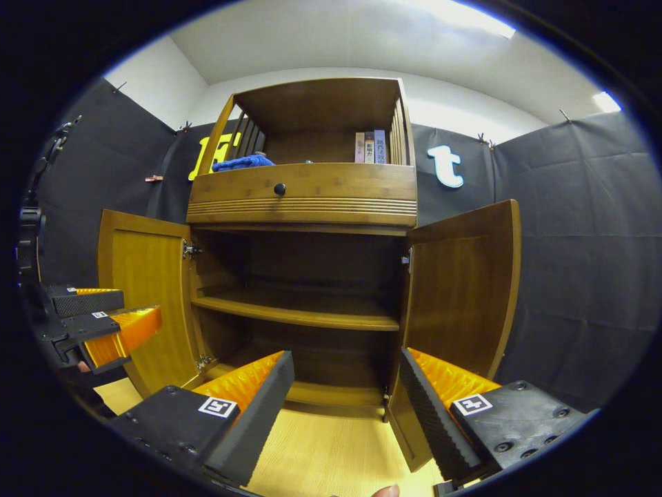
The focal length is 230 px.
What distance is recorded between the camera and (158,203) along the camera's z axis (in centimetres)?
90.8

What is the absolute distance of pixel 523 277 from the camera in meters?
0.72

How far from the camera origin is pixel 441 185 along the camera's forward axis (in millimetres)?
948

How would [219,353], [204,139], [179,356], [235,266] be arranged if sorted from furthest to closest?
[204,139] → [235,266] → [219,353] → [179,356]

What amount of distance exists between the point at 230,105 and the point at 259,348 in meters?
1.04

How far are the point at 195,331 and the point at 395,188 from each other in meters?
0.68

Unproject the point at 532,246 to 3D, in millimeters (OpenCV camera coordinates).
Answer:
(897, -21, 682)

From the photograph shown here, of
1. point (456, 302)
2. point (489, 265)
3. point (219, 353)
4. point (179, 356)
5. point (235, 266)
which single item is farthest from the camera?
point (235, 266)

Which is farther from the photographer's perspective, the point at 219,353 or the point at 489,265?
the point at 219,353

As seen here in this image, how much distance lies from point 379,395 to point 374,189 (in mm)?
645

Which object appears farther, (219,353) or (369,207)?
(219,353)

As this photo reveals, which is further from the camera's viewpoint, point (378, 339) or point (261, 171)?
point (378, 339)

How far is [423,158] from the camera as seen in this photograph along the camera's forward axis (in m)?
0.96

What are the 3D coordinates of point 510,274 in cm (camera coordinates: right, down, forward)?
(15.2, 2.4, 14.1)

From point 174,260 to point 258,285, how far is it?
436 mm

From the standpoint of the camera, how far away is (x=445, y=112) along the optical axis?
99.5cm

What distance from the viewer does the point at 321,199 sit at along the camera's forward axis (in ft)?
1.44

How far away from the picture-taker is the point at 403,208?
41.5 cm

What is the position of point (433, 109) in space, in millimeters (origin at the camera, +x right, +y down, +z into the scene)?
(613, -988, 999)

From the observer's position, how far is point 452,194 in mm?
944

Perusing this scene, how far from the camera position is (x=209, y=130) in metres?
0.94

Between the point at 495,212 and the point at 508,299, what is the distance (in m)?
0.09

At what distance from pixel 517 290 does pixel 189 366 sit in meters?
0.73
